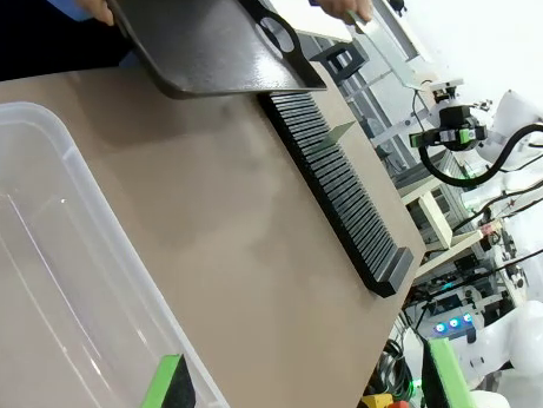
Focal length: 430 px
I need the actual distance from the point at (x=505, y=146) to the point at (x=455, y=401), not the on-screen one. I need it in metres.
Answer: 0.860 m.
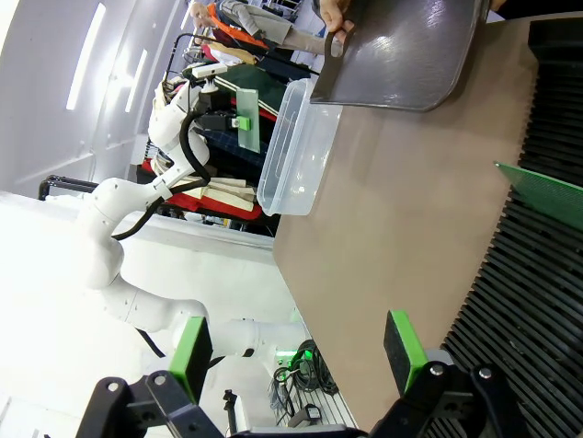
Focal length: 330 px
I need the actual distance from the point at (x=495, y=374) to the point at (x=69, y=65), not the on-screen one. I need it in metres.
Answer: 3.475 m.
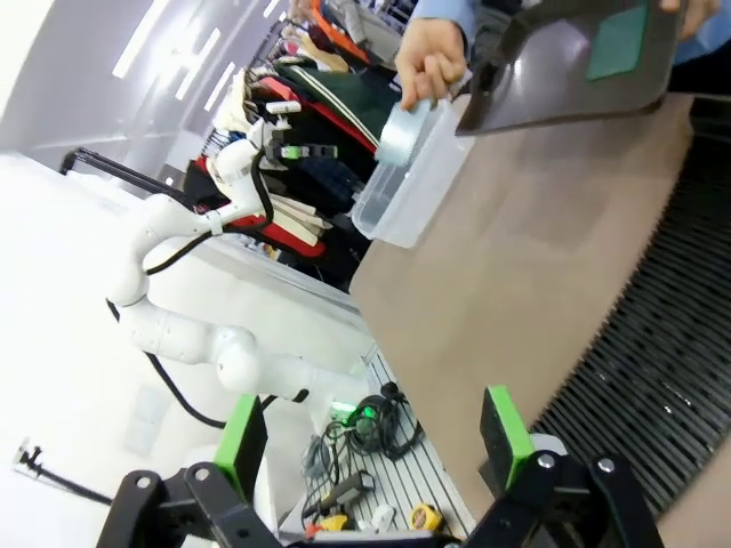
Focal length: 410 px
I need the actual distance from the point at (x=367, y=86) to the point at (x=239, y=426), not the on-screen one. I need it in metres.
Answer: 1.978 m.
